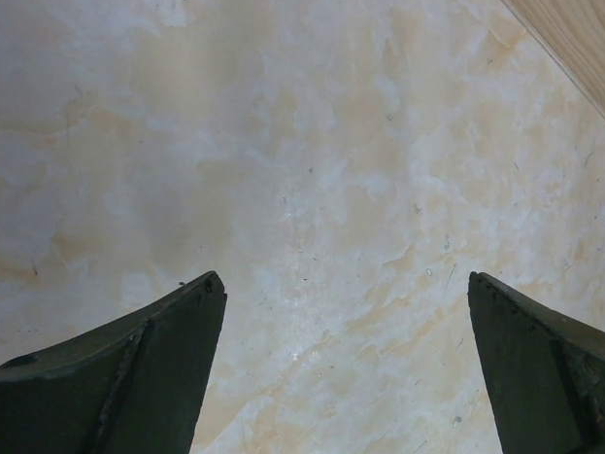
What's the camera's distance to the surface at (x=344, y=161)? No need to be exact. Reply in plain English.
I'd estimate 25 centimetres.
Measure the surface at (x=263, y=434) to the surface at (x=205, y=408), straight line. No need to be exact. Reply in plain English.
Close to 4 centimetres.
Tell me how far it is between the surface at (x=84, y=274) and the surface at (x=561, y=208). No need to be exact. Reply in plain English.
36 centimetres
